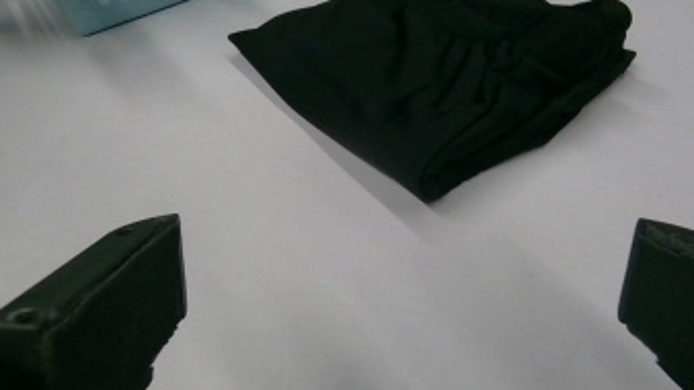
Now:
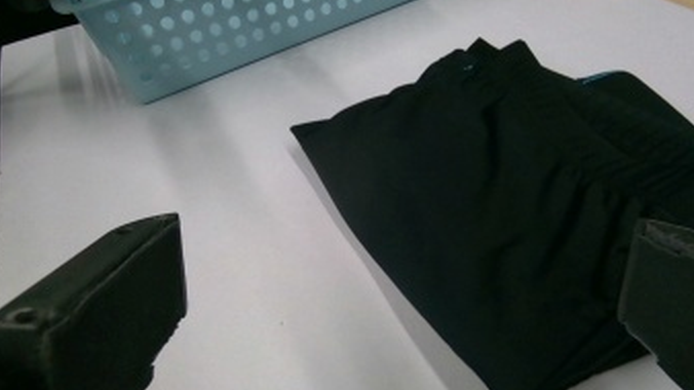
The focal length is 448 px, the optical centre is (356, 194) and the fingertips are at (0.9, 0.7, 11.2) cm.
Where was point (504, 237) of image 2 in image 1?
[411, 88]
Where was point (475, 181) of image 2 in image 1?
[388, 57]
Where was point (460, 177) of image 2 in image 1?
[376, 56]
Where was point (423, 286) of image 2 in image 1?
[346, 124]
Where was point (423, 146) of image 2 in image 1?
[345, 38]
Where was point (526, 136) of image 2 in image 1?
[428, 24]
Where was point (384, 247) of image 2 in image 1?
[314, 108]
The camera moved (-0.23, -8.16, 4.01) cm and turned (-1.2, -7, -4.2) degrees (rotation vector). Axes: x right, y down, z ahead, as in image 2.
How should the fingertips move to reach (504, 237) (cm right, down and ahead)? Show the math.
Same point in image 1: (411, 88)
Lens distortion: small
Corrected for the turn = (411, 88) rotated by (1.2, 7, 4.2) degrees = (476, 82)
Shift in y = 82 - 237 = -155 px
Pixels from centre = 82 - 194 = -112 px
Depth = (focal length × move down - pixels from centre × move ahead) / shift = (448 × (-8.16) - (-112) × 4.01) / (-155) = (-3655.68 - (-449.12)) / (-155) = -3206.56 / (-155) = 20.7 cm
Right of the camera = (x - centre x) × depth / focal length = (504 - 356) × 20.7 / 448 = 6.8 cm
Down from the camera = (y - centre y) × depth / focal length = (237 - 194) × 20.7 / 448 = 2.0 cm
Offset = (right, down, depth) - fingertips = (6.8, 2.0, 20.7) - (0.9, 0.7, 11.2) = (5.9, 1.3, 9.5) cm
Between the fingers? no
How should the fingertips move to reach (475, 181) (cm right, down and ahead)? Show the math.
Same point in image 1: (388, 57)
Lens distortion: small
Corrected for the turn = (388, 57) rotated by (1.2, 7, 4.2) degrees = (455, 49)
Shift in y = 49 - 181 = -132 px
Pixels from centre = 49 - 194 = -145 px
Depth = (focal length × move down - pixels from centre × move ahead) / shift = (448 × (-8.16) - (-145) × 4.01) / (-132) = (-3655.68 - (-581.45)) / (-132) = -3074.23 / (-132) = 23.3 cm
Right of the camera = (x - centre x) × depth / focal length = (475 - 356) × 23.3 / 448 = 6.2 cm
Down from the camera = (y - centre y) × depth / focal length = (181 - 194) × 23.3 / 448 = -0.7 cm
Offset = (right, down, depth) - fingertips = (6.2, -0.7, 23.3) - (0.9, 0.7, 11.2) = (5.3, -1.4, 12.1) cm
Between the fingers? no
